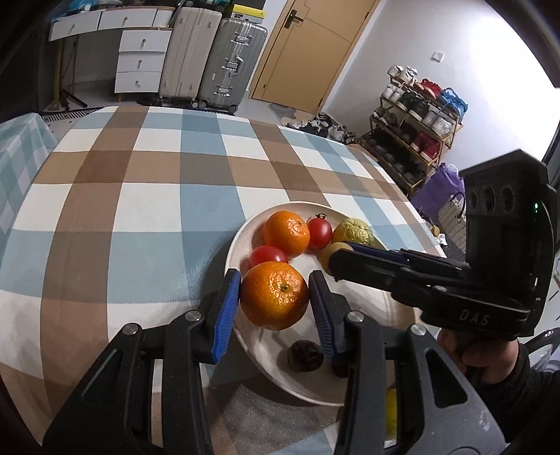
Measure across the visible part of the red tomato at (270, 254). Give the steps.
Physical size ~ 2.7 cm
Edge pixels: (249, 257), (284, 253)
Apparent size = sqrt((284 - 249)**2 + (257 - 253)**2) = 35 px
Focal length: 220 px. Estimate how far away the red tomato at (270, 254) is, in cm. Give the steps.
Distance = focal length * physical size / apparent size = 220 * 2.7 / 35 = 17.0 cm
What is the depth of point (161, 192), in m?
0.20
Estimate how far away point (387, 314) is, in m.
0.19
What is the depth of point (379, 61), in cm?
167.2
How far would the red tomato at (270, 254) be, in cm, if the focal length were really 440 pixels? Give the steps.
Distance = focal length * physical size / apparent size = 440 * 2.7 / 35 = 33.9 cm
